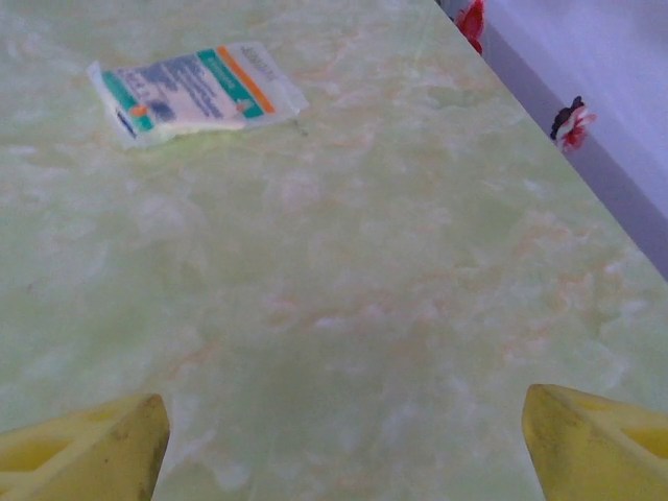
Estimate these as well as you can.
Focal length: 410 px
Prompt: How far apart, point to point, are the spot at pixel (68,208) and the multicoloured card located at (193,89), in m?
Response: approximately 0.117 meters

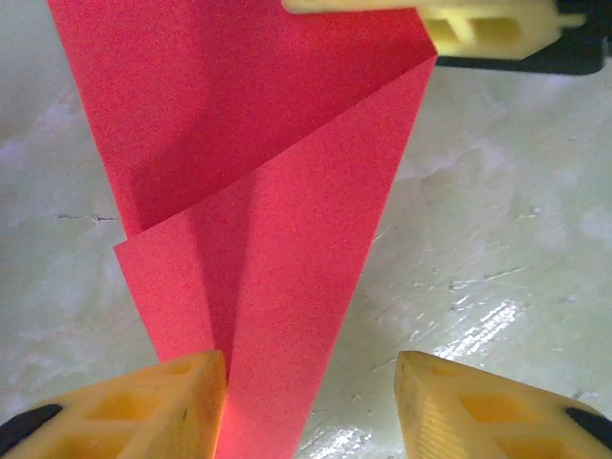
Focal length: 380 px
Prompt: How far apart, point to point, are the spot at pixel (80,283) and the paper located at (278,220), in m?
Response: approximately 0.069 meters

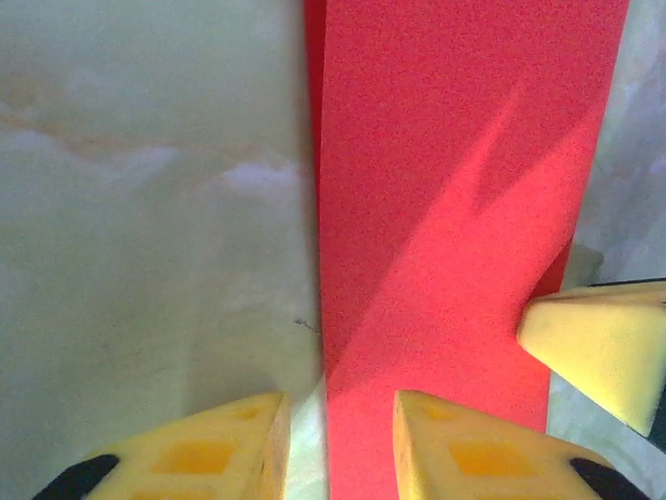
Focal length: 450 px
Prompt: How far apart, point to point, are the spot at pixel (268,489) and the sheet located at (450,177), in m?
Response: approximately 0.077 meters

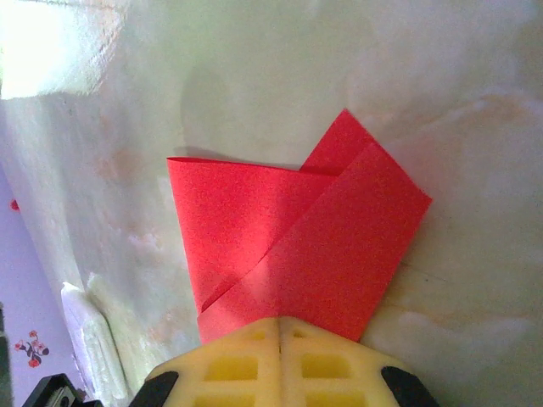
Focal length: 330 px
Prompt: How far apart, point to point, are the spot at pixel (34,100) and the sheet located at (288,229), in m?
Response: approximately 0.251 meters

